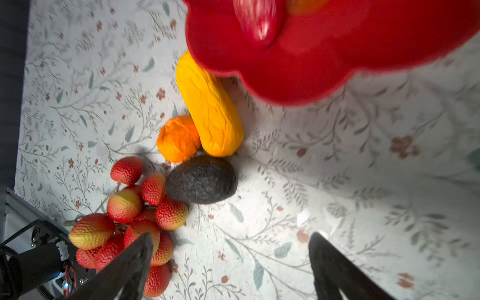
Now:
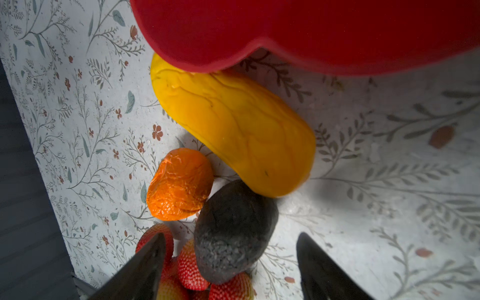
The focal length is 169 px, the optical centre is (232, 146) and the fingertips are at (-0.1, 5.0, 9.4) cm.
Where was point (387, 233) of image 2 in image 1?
[268, 195]
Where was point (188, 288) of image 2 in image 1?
[145, 199]
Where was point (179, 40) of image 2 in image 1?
[202, 51]
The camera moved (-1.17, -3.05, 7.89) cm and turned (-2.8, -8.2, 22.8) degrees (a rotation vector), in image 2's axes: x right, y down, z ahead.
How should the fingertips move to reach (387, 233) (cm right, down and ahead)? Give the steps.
Same point in image 1: (268, 195)
Lens distortion: small
Corrected for the turn = (268, 195) rotated by (2.8, 8.2, -22.8) degrees = (309, 165)
Shift in x = 309 - 387 = -78 px
Pixels from centre = 309 - 232 = 77 px
Depth = (focal length · move right - pixels from centre · move ahead) / shift = (169 · (-1.17) - 77 · 7.89) / (-78) = (-197.73 - 607.53) / (-78) = -805.26 / (-78) = 10.3 cm
Right of the camera ≈ 9.6 cm
Down from the camera ≈ 5.0 cm
Offset = (right, down, depth) - fingertips = (9.6, 5.0, 10.3) - (-0.1, 5.0, 9.4) = (9.7, 0.0, 0.9) cm
Would closing now pinch that exact spot? no
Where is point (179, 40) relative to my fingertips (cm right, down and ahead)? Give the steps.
Same point in image 1: (202, 51)
Lens distortion: small, but non-square pixels can throw off triangulation
Depth ≈ 8.8 cm
Right of the camera ≈ -2.8 cm
Down from the camera ≈ -5.2 cm
Offset = (right, down, depth) - fingertips = (-2.8, -5.2, 8.8) - (-0.1, 5.0, 9.4) = (-2.7, -10.2, -0.6) cm
Would closing now pinch that exact spot? no
